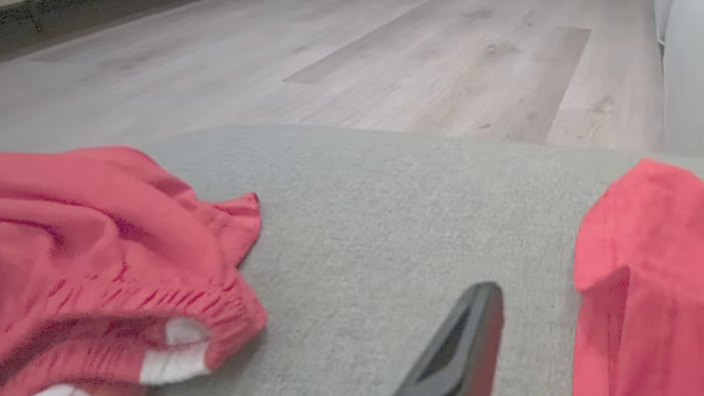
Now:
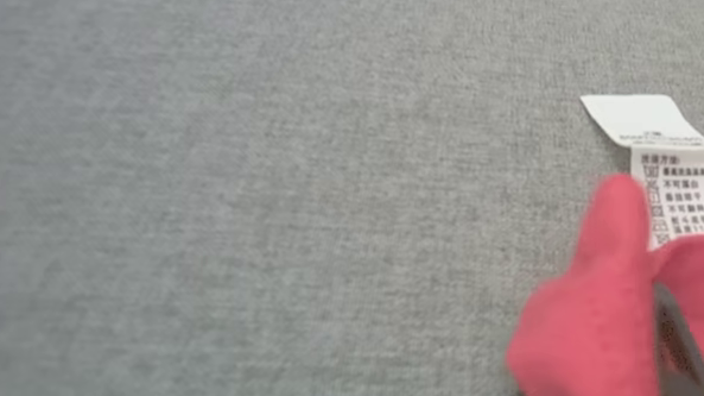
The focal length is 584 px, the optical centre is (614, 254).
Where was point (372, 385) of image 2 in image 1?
[570, 329]
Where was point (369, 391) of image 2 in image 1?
[569, 331]
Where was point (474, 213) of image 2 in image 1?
hidden
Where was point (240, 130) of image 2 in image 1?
[507, 243]
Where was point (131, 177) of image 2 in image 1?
[466, 259]
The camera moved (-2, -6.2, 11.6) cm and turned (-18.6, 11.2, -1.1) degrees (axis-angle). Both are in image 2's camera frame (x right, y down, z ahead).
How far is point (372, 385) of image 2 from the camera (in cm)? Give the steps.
Match in image 1: (570, 329)
Lens distortion: small
Corrected for the turn = (570, 329) rotated by (18.6, -11.2, 1.1) degrees = (450, 134)
Parallax in y = 134 − 385 = -251 px
Pixels from centre = 134 − 254 = -120 px
Depth = (focal length × move down − pixels from centre × move ahead) ÷ parallax = (584 × (-6.2) − (-120) × 11.6) ÷ (-251) = (-3620.8 − (-1392)) ÷ (-251) = -2228.8 ÷ (-251) = 8.9 cm
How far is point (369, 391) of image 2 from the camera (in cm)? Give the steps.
Match in image 1: (569, 331)
Lens distortion: small
Corrected for the turn = (569, 331) rotated by (18.6, -11.2, 1.1) degrees = (449, 136)
Parallax in y = 136 − 391 = -255 px
Pixels from centre = 136 − 254 = -118 px
Depth = (focal length × move down − pixels from centre × move ahead) ÷ parallax = (584 × (-6.2) − (-118) × 11.6) ÷ (-255) = (-3620.8 − (-1368.8)) ÷ (-255) = -2252 ÷ (-255) = 8.8 cm
